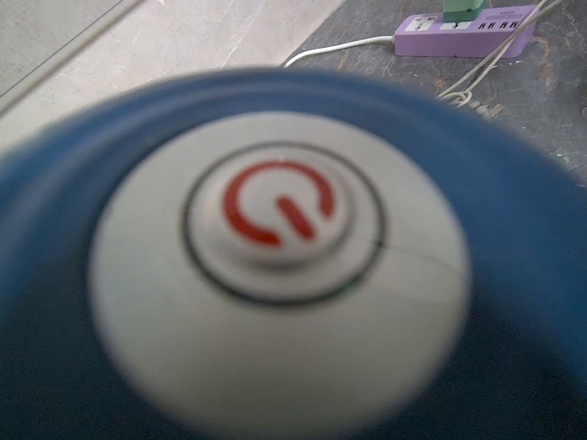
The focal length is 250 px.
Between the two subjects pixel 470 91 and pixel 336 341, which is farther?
pixel 470 91

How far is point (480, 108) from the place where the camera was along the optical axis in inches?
11.35

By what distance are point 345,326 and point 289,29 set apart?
0.661m

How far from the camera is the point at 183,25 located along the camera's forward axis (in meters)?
0.425

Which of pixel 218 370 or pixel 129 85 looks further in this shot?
pixel 129 85

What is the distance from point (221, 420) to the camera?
0.246 ft

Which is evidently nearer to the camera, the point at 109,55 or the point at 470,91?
the point at 470,91

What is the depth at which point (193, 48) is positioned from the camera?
0.451m

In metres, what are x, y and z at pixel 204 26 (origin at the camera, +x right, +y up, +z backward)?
(-0.171, 0.346, -0.446)

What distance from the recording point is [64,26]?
329 mm

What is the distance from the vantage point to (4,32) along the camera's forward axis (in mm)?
296

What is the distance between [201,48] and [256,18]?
140 mm

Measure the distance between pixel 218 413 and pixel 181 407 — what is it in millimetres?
14

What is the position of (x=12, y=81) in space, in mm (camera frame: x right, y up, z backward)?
(-398, 184, -317)

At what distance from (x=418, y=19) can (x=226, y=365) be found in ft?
1.574

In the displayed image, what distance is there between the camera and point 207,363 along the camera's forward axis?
0.250ft

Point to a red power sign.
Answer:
[282,205]

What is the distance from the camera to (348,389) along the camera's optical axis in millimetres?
81
